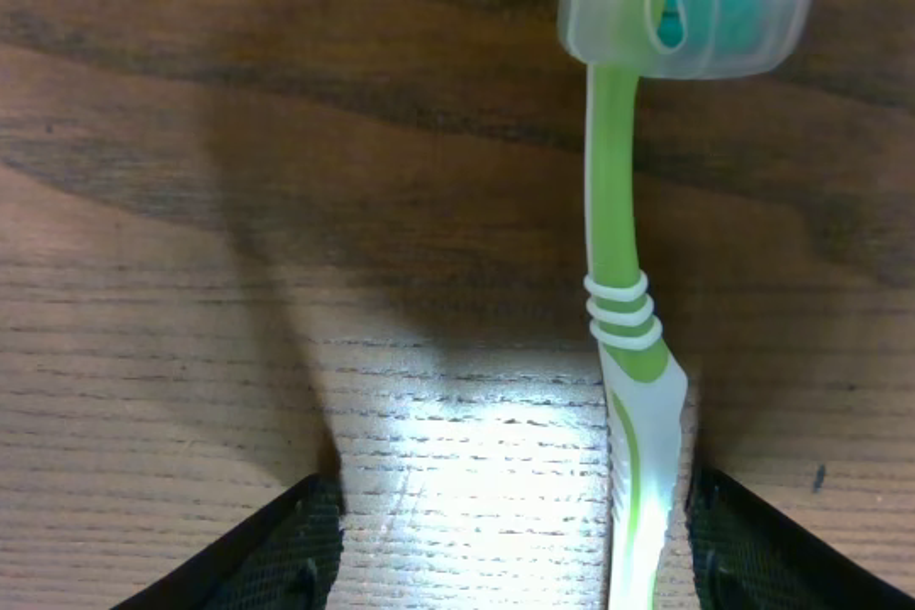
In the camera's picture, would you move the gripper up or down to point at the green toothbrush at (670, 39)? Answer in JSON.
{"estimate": "up"}
